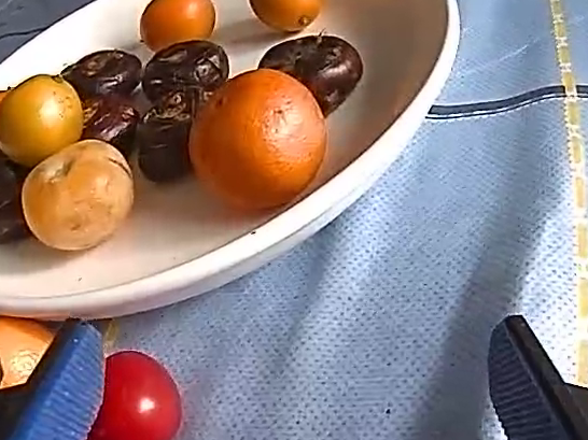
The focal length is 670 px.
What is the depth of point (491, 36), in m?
0.285
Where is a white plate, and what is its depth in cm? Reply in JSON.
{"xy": [177, 217], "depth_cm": 24.3}
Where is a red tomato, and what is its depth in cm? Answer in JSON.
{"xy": [141, 397], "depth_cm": 16.7}
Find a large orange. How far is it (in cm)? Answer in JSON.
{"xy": [254, 148], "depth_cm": 20.7}
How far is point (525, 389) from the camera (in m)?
0.095
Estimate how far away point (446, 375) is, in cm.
16.9
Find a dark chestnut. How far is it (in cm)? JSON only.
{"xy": [321, 61], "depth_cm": 25.2}
